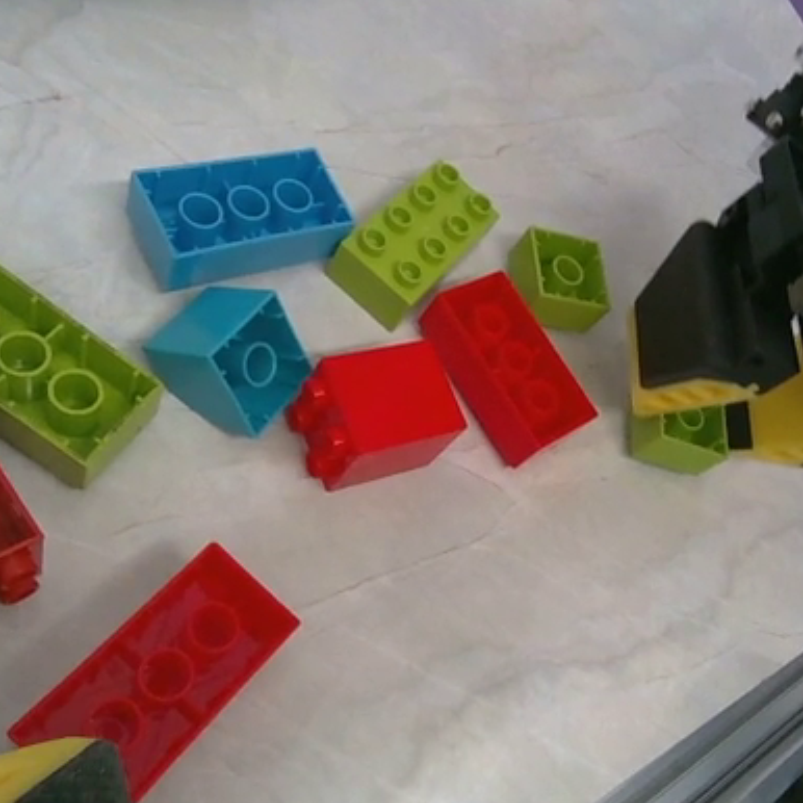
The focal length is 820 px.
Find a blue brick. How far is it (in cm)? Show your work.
Location: (219, 221)
Opposite edges: (134, 234), (340, 195)
Size in pixels = sqrt((340 - 134)^2 + (234 - 195)^2) = 210 px
Actual size: about 6.7 cm
Distance = focal length * actual size / size in pixels = 820 * 6.7 / 210 = 26.2 cm
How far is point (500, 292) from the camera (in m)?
0.29
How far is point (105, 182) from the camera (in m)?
0.26
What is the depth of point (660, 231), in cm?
38.1
